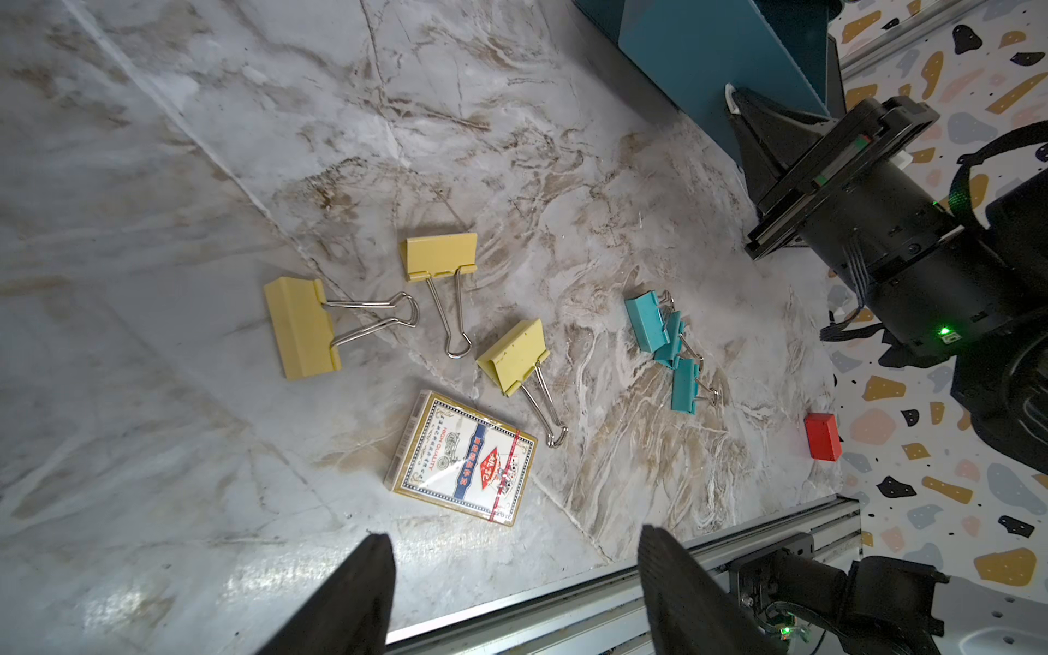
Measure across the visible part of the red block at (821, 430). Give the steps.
Actual size ≈ 6.6 cm
Edges: (818, 413), (827, 460)
Size in the image = √((827 - 818)² + (460 - 413)²) = 48 px
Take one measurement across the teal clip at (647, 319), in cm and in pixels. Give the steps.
Actual size ≈ 4.9 cm
Edges: (639, 296), (657, 348)
Size in the image = √((657 - 639)² + (348 - 296)²) = 55 px
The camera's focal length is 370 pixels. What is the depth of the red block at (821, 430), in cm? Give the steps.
Depth = focal length × actual size / size in the image = 370 × 6.6 / 48 = 50.9 cm
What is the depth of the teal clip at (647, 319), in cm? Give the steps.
Depth = focal length × actual size / size in the image = 370 × 4.9 / 55 = 33.0 cm
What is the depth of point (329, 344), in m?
0.209
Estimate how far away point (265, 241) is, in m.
0.202
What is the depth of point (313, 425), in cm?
20.8
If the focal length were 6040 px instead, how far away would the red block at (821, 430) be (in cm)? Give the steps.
Depth = focal length × actual size / size in the image = 6040 × 6.6 / 48 = 830.5 cm
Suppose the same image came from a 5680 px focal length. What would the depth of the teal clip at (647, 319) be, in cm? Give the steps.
Depth = focal length × actual size / size in the image = 5680 × 4.9 / 55 = 506.0 cm
